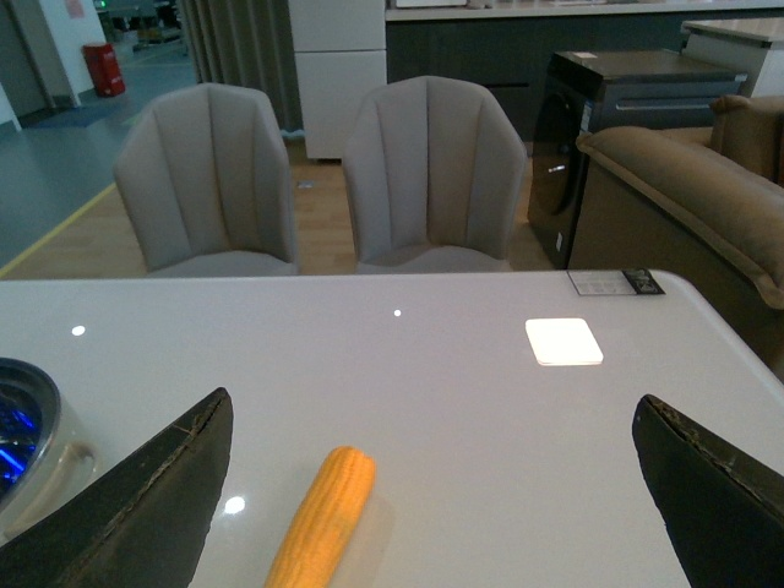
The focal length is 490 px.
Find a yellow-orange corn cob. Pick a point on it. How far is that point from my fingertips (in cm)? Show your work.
Where the fingertips would meet: pixel (430, 409), depth ≈ 10.0 cm
Yellow-orange corn cob: pixel (316, 538), depth ≈ 37.7 cm
Ahead = object depth − fingertip depth = 37.7 − 10.0 = 27.7 cm
Right of the fingertips ≈ -6.7 cm
Down from the fingertips ≈ 16.3 cm
Distance = √(ahead² + right² + down²) = √(27.7² + (-6.7)² + 16.3²) = 32.8 cm
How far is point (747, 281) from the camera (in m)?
1.078
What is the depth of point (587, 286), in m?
0.790
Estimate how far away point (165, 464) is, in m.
0.076
